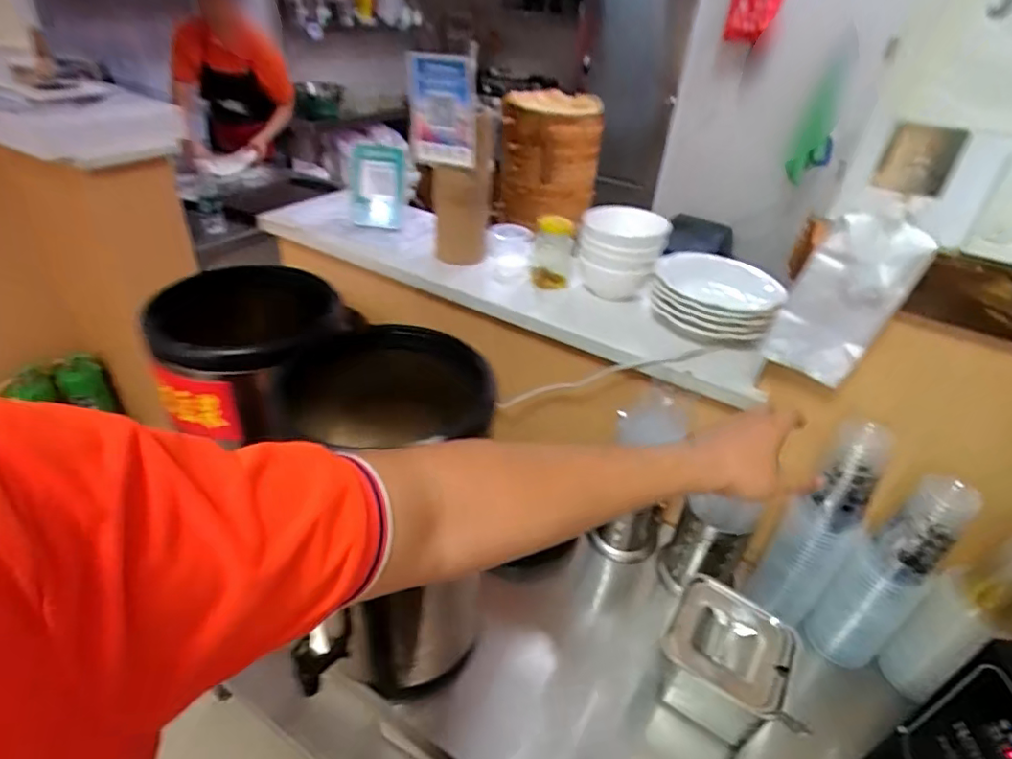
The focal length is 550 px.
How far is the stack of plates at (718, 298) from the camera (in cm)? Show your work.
Edge pixels: (651, 280), (781, 309)
True size ~ 21.4 cm
Apparent size = sqrt((781 - 651)**2 + (309 - 280)**2) = 133 px
Depth = focal length * true size / apparent size = 550 * 21.4 / 133 = 88.5 cm
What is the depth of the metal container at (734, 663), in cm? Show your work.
Edge pixels: (731, 588), (733, 752)
True size ~ 20.8 cm
Apparent size = sqrt((733 - 731)**2 + (752 - 588)**2) = 164 px
Depth = focal length * true size / apparent size = 550 * 20.8 / 164 = 69.8 cm
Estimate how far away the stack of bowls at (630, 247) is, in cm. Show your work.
Edge pixels: (624, 206), (624, 301)
True size ~ 16.2 cm
Apparent size = 301 - 206 = 95 px
Depth = focal length * true size / apparent size = 550 * 16.2 / 95 = 93.8 cm
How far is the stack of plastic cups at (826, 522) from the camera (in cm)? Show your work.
Edge pixels: (884, 427), (766, 611)
True size ~ 29.7 cm
Apparent size = sqrt((884 - 766)**2 + (611 - 427)**2) = 219 px
Depth = focal length * true size / apparent size = 550 * 29.7 / 219 = 74.6 cm
